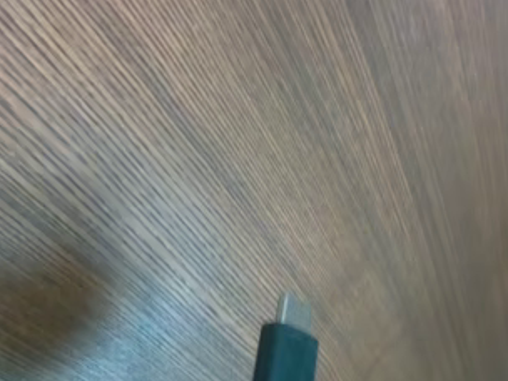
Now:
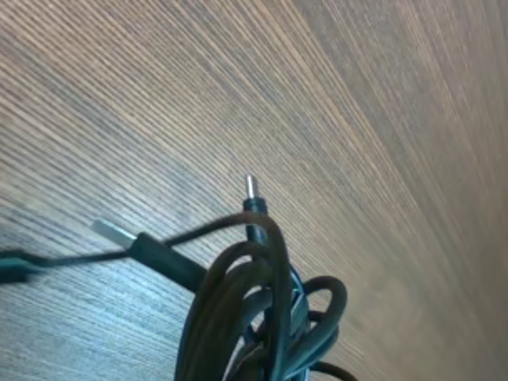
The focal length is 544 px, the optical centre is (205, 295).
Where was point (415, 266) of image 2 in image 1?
[398, 265]
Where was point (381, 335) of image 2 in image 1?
[351, 340]
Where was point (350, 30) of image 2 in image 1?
out of view
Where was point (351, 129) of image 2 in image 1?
[343, 59]
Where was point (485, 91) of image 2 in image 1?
[498, 75]
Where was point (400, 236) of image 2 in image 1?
[385, 221]
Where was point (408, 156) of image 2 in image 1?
[405, 122]
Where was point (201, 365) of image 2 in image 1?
on the gripper
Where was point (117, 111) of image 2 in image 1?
out of view
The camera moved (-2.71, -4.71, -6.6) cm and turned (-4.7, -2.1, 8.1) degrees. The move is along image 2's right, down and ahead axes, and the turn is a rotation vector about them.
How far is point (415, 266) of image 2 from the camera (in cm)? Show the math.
Match in image 1: (398, 265)
Lens distortion: small
Without the rotation = (398, 265) rotated by (4.7, 2.1, -8.1) degrees = (413, 190)
Disparity in y = 190 - 266 = -76 px
Pixels from centre = 190 - 295 = -105 px
Depth = (focal length × move down - pixels from centre × move ahead) / disparity = (544 × (-4.71) - (-105) × (-6.6)) / (-76) = (-2562.24 - 693) / (-76) = -3255.24 / (-76) = 42.8 cm
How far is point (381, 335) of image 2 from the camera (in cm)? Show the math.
Match in image 1: (351, 340)
Lens distortion: small
Without the rotation = (351, 340) rotated by (4.7, 2.1, -8.1) degrees = (374, 273)
Disparity in y = 273 - 335 = -62 px
Pixels from centre = 273 - 295 = -22 px
Depth = (focal length × move down - pixels from centre × move ahead) / disparity = (544 × (-4.71) - (-22) × (-6.6)) / (-62) = (-2562.24 - 145.2) / (-62) = -2707.44 / (-62) = 43.7 cm
